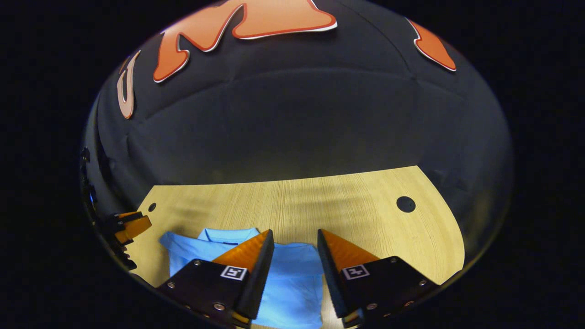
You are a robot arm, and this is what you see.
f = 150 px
[request] Let me know the depth of point (343,162).
[reply] About 32 centimetres from the camera.
[request] How far is point (244,120) from where the picture was taken?
[reply] Point (244,120) sits about 24 centimetres away.
[request] how far apart point (272,268) and point (310,189)
[reply] Straight line: 21 centimetres.
[request] Work out how far point (208,76) is from the camera's viewpoint.
[reply] About 16 centimetres.
[request] Need depth of point (310,189) from the camera.
[reply] 34 centimetres from the camera.
[request] Compute the depth of point (272,268) in camera coordinates.
[reply] Roughly 19 centimetres.
